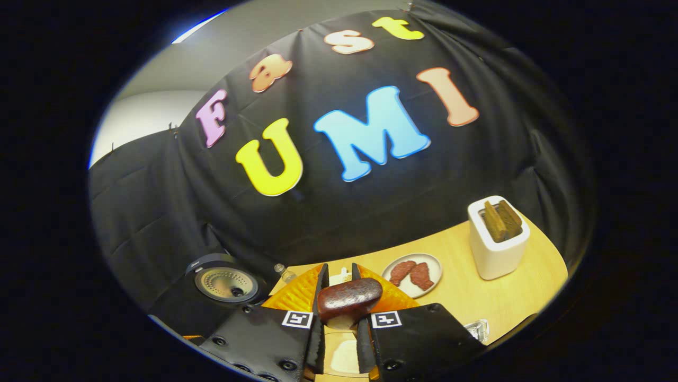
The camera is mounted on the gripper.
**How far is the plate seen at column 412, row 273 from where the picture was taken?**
44.4 centimetres

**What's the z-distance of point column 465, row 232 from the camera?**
48.6 centimetres

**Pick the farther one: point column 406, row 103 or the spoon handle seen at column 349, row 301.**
point column 406, row 103

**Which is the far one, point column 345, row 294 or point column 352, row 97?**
point column 352, row 97

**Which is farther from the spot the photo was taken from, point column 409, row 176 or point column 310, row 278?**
point column 409, row 176

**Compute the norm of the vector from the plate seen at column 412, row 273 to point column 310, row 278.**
46.5 centimetres

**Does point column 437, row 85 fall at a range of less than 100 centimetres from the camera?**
yes

